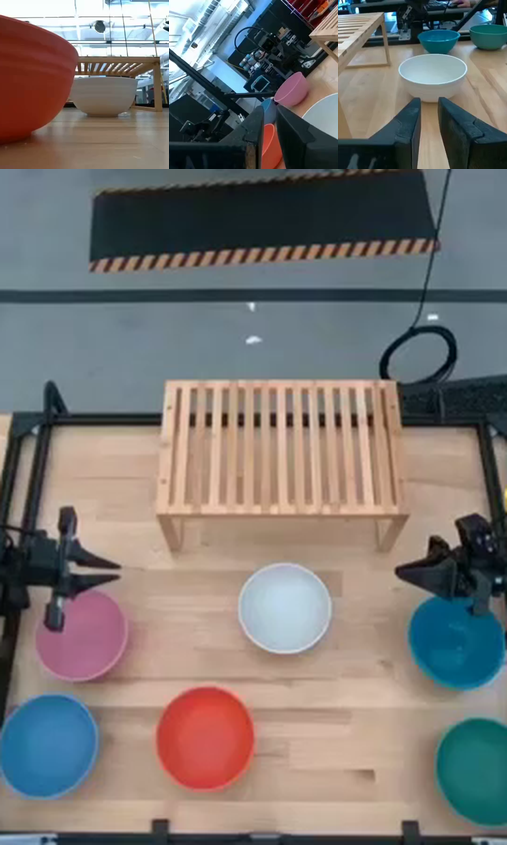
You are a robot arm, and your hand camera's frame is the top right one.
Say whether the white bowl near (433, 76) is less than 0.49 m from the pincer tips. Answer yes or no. yes
